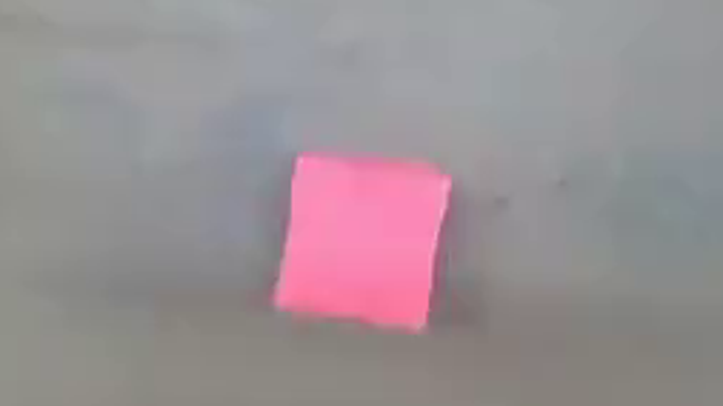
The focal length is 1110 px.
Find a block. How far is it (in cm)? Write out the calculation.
Pixel: (364, 244)
Edge pixels: (350, 321), (376, 154)
Size in the image = √((376 − 350)² + (321 − 154)²) = 169 px
Physical size ≈ 6.5 cm
Distance from the camera = focal length × physical size / size in the image = 1110 × 6.5 / 169 = 42.7 cm
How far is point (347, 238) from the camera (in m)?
0.424
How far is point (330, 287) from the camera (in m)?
0.427
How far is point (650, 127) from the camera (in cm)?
53.2
